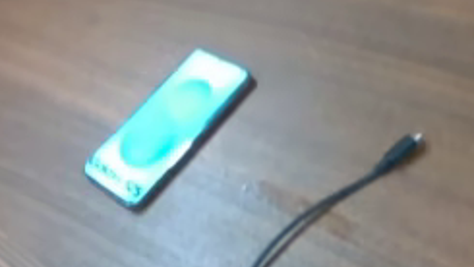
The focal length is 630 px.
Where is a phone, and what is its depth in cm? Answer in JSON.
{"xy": [153, 142], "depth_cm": 49.8}
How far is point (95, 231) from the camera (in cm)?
46.7
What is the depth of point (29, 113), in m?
0.568
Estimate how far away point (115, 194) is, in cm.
47.7
